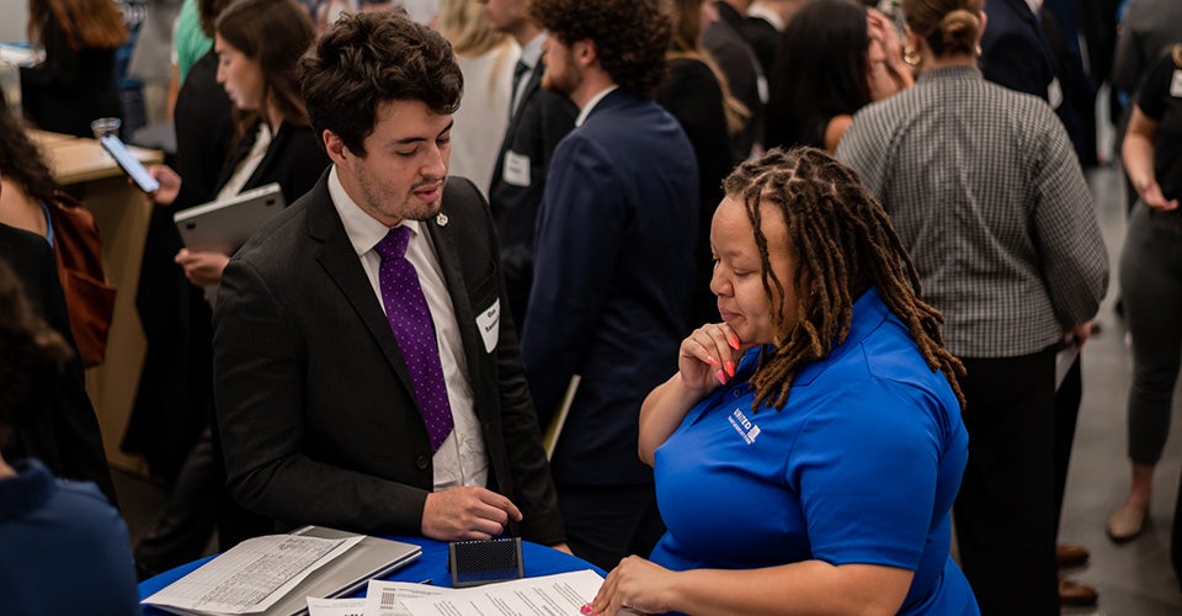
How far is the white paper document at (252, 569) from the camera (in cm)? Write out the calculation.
Endpoints: (141, 603), (363, 536)
Real size ~ 36.9 cm
Size in pixels = sqrt((363 - 141)**2 + (603 - 536)**2) = 232 px
Focal length ~ 1280 px
Depth = focal length * real size / size in pixels = 1280 * 36.9 / 232 = 203.6 cm
